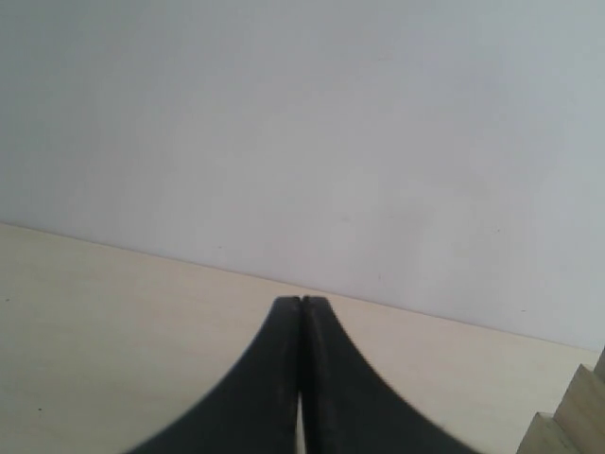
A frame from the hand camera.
Along the camera's viewing axis, the spot at pixel (x=131, y=370) is 46.3 cm out.
The range from the camera to the spot at pixel (x=110, y=25) is 61.0 cm.
The estimated depth of the spot at pixel (x=482, y=109) from the camera is 65.8 cm.
From the viewpoint of this photo, the spot at pixel (x=280, y=233) is 70.6 cm away.
In the real scene, the spot at pixel (x=240, y=393) and the spot at pixel (x=482, y=109) are separated by 66.2 cm, point to point.
The spot at pixel (x=322, y=264) is at a depth of 72.5 cm.
